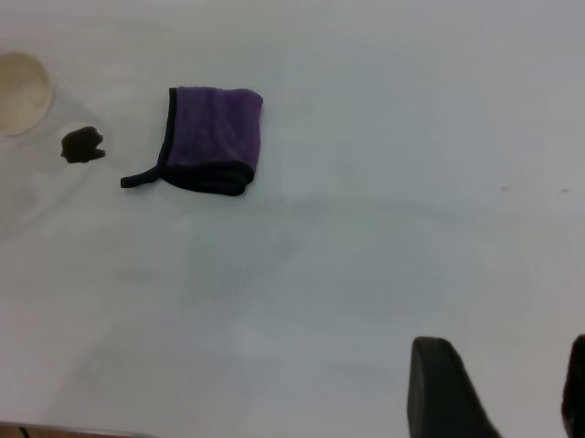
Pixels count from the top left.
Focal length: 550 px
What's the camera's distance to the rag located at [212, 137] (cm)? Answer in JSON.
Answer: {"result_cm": 56.0}
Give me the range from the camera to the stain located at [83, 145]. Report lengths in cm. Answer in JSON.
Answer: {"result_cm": 58.7}
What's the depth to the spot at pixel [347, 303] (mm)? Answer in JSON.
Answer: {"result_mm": 495}
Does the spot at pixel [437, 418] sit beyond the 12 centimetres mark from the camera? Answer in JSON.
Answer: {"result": false}
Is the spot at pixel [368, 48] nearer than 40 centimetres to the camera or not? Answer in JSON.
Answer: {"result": false}
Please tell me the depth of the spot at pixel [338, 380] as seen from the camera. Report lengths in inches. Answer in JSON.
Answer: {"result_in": 18.2}
